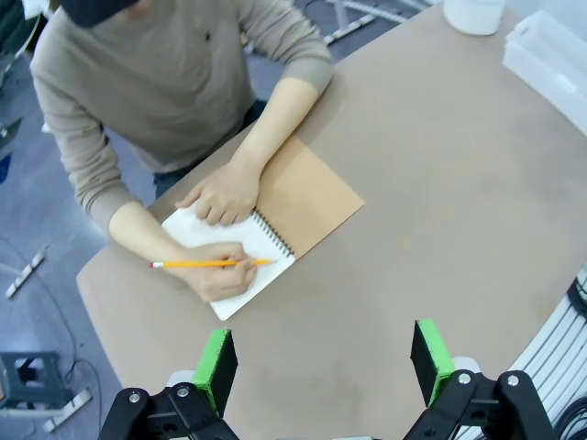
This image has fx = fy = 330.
Please verify whether the lens is less than 83 cm from the surface at (260, 399). yep
Is the surface at (306, 12) in excess of 300 cm from the lens? nope
Could you check if the surface at (504, 90) is closer to the camera than 33 cm? nope
Given the surface at (518, 324) and the surface at (219, 73), return the one farther from the camera. the surface at (219, 73)
